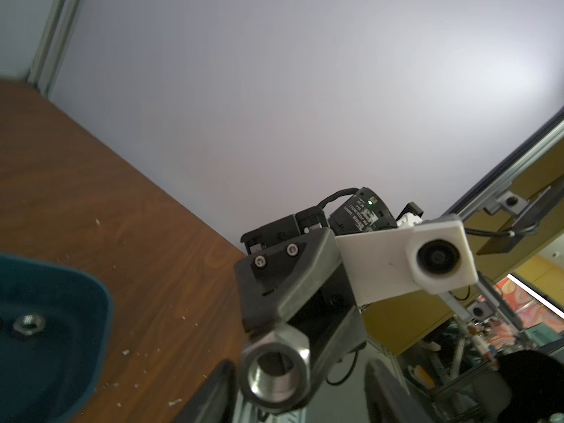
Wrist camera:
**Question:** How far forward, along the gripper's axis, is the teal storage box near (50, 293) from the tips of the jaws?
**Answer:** 15.0 centimeters

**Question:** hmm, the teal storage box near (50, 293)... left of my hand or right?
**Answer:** left

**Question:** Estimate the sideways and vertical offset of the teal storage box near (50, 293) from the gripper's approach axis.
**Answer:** 28.4 centimeters left and 9.4 centimeters down

